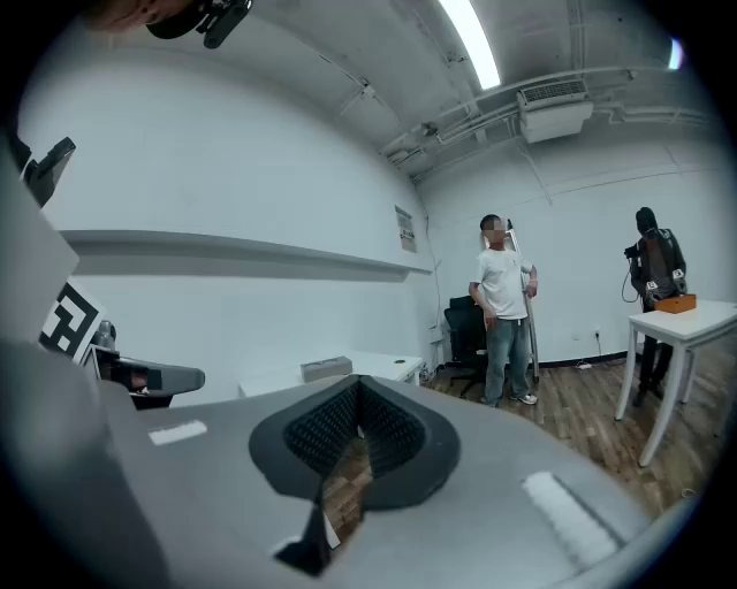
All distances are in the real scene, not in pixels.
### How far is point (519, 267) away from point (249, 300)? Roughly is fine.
Point (519, 267) and point (249, 300) sit about 2.1 m from each other.

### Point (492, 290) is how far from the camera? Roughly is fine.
From where the picture was taken, point (492, 290) is about 1.3 m away.

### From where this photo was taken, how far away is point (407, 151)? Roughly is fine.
The estimated depth of point (407, 151) from the camera is 2.0 m.

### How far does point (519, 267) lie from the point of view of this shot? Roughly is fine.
In this image, the depth of point (519, 267) is roughly 1.2 m.

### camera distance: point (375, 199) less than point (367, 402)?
No.

